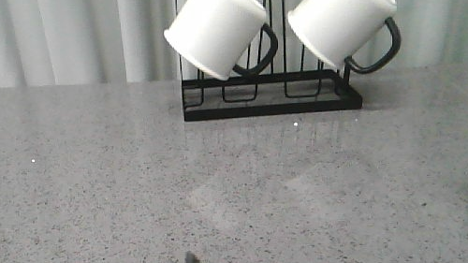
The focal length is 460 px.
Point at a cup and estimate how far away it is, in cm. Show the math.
Position in the image: (334, 21)
Opposite edges: (293, 30), (398, 30)
Size in pixels = 398 - 293 = 105 px
Physical size ≈ 11.2 cm
Depth = focal length × physical size / size in pixels = 460 × 11.2 / 105 = 49.1 cm
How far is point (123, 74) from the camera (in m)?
0.76
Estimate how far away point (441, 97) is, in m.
0.60
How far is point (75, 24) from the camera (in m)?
0.71
